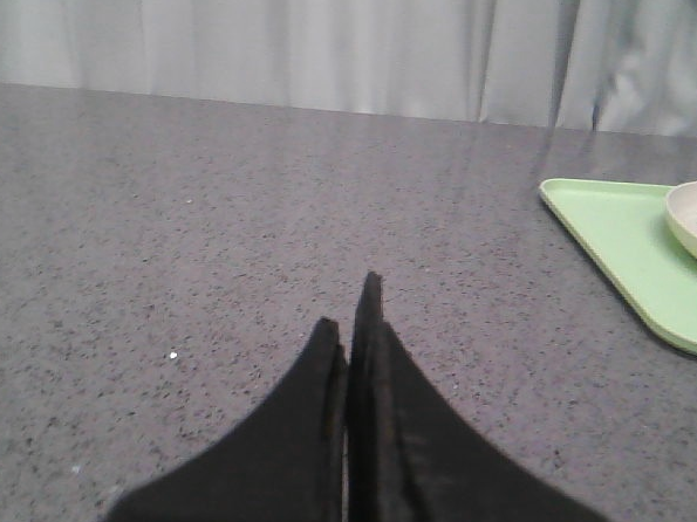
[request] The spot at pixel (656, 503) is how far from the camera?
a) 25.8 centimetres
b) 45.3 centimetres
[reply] a
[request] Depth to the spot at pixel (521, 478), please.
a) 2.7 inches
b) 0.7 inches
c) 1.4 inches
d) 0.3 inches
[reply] a
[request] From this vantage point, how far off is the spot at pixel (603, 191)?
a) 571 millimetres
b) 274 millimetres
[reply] a
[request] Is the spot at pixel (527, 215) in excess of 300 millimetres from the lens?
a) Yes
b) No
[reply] a
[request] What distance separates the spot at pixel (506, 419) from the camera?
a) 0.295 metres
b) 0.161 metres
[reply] a
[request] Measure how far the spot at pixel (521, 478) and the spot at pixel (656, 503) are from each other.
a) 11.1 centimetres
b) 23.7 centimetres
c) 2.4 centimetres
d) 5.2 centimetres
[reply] b
